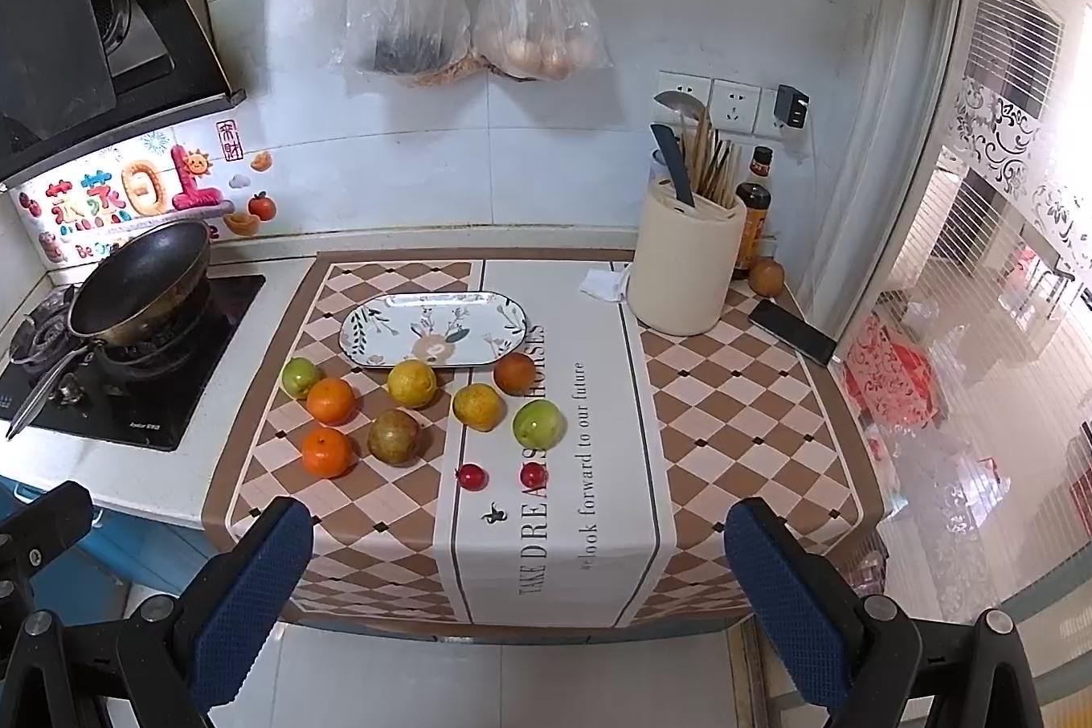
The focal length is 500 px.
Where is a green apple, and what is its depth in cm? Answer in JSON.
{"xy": [537, 423], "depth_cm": 57.6}
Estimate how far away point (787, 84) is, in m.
0.64
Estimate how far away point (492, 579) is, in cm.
55.6
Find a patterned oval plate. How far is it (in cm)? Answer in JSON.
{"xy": [443, 329], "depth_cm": 74.0}
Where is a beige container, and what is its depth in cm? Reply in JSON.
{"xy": [684, 256], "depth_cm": 64.4}
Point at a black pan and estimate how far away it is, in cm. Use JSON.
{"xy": [140, 286], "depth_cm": 73.3}
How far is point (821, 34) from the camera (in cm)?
56.5
